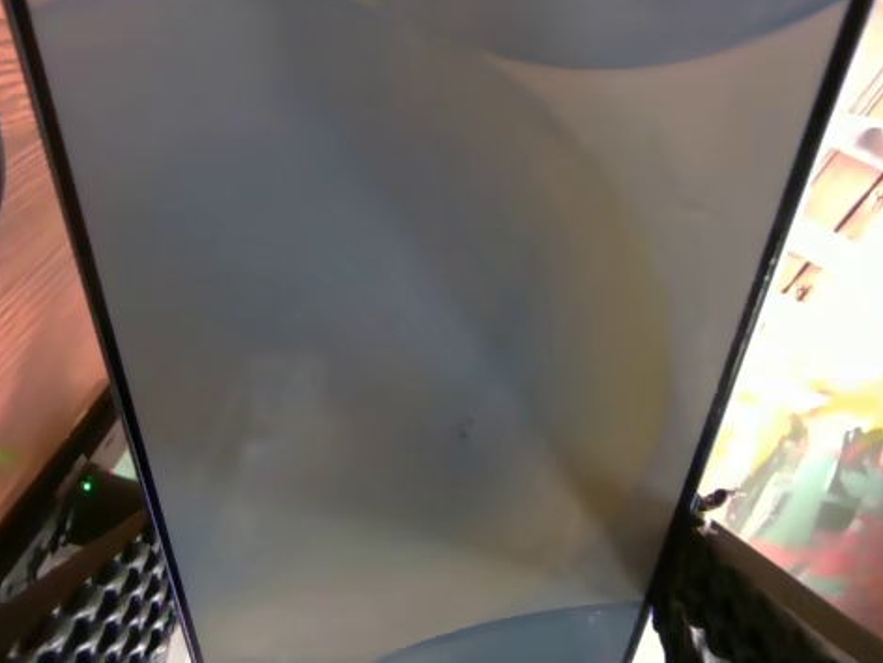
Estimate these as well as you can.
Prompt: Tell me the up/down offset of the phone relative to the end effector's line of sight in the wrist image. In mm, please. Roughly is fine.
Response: 56 mm up

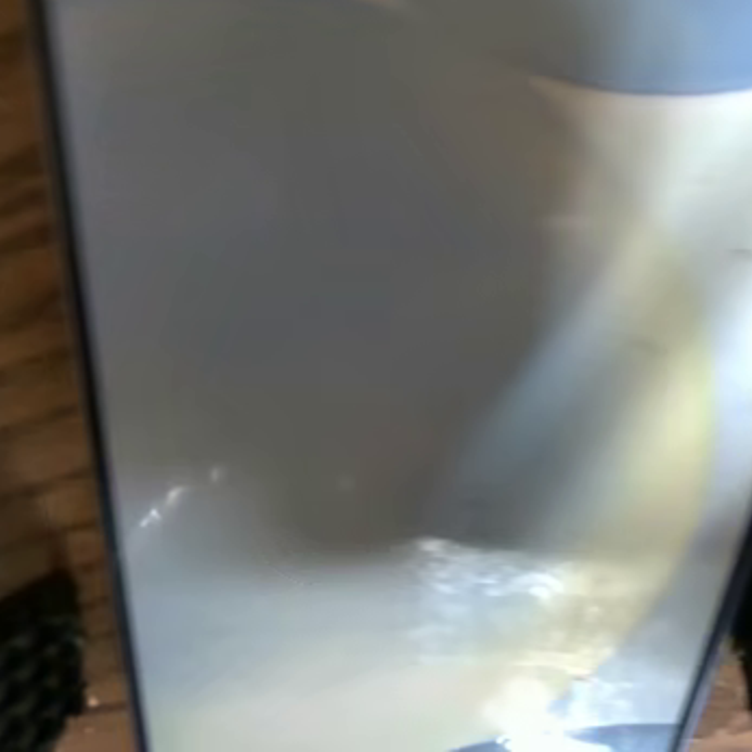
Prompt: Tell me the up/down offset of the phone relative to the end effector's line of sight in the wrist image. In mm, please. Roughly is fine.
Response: 56 mm up

